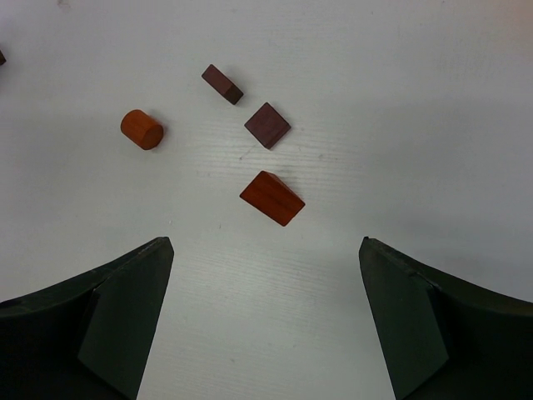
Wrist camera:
**How wide do my fingers need to spread to hold the orange cylinder? (Unit: centimetres)**
It's about 2.8cm across.

**In this picture, how far from the camera is the orange cylinder? (Unit: centimetres)**
I'd say 30.4cm.

**Let me know the depth of the reddish wedge. (Unit: centimetres)**
Roughly 28.1cm.

